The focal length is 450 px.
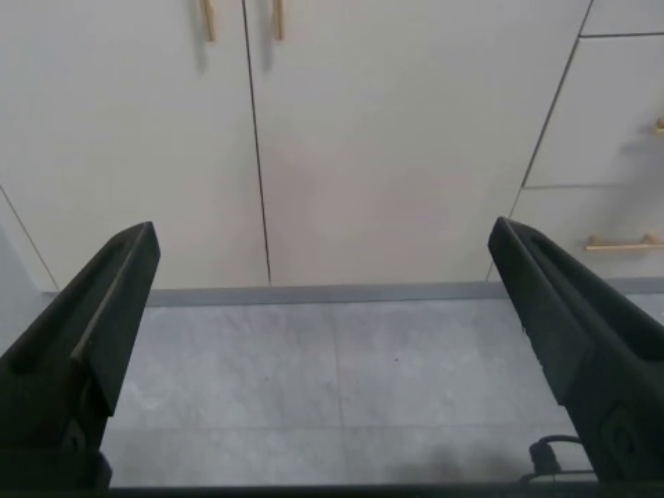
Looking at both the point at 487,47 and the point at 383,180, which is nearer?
the point at 487,47

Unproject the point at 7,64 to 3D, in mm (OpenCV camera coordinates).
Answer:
(-412, -236, 527)

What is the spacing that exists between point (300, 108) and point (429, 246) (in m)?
0.357

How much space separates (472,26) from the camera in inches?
22.25

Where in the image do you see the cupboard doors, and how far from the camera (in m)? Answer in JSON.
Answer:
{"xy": [407, 125], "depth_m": 0.650}

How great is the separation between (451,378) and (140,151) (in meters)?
0.676

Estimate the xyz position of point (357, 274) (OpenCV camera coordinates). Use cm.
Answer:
(4.7, 5.0, 86.1)

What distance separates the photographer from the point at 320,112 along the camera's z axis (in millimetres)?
624

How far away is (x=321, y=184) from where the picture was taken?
709mm

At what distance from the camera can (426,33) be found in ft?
1.854

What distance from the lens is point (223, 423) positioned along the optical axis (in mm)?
769

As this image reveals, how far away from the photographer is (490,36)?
1.888 ft

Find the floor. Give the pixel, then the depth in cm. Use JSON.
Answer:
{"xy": [309, 374], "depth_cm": 85.2}

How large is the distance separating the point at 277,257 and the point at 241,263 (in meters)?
0.068

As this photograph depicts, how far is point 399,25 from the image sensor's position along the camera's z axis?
21.84 inches

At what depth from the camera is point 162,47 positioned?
53.9 centimetres

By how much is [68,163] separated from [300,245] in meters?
0.394

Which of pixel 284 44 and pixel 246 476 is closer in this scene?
pixel 284 44
